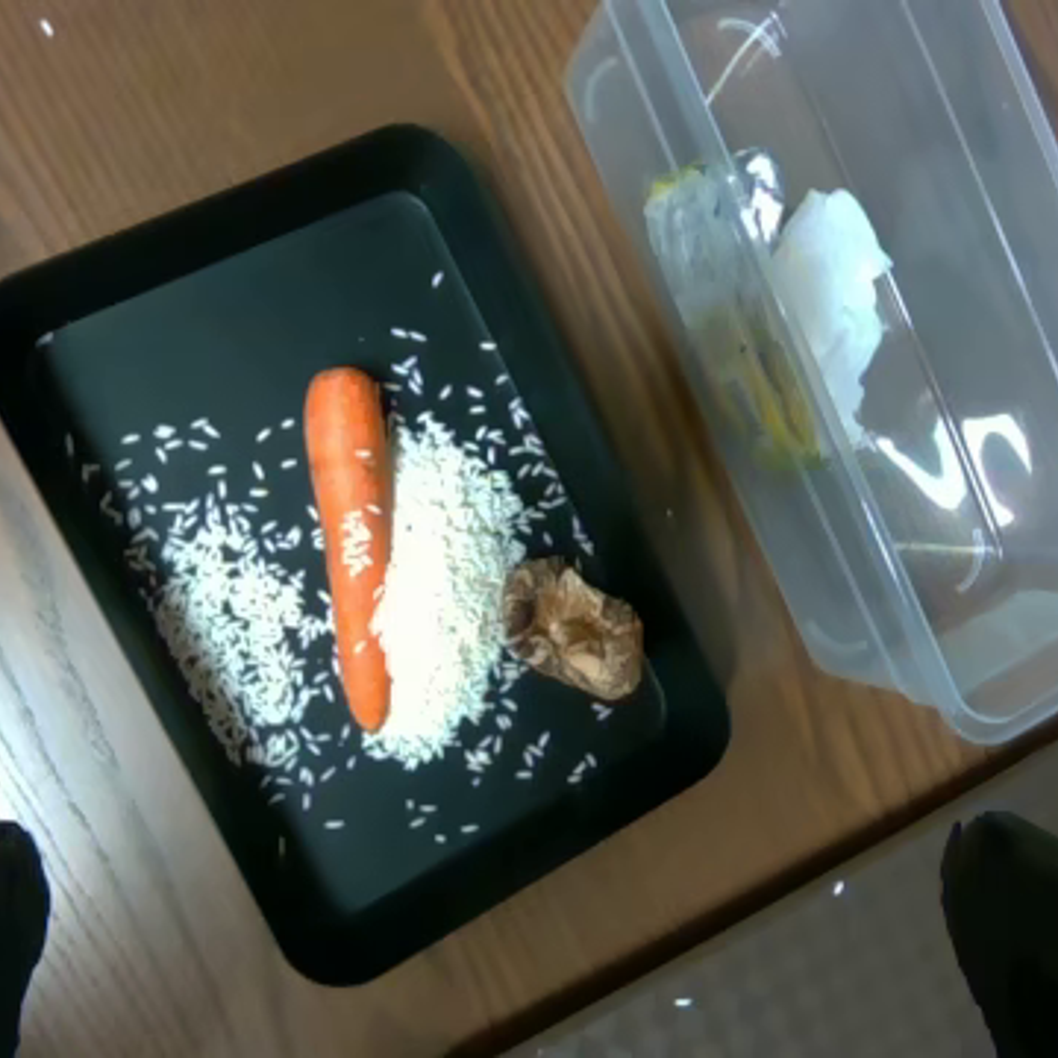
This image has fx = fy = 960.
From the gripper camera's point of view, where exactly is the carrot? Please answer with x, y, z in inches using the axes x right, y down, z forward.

(-2.2, -1.5, 13.9)

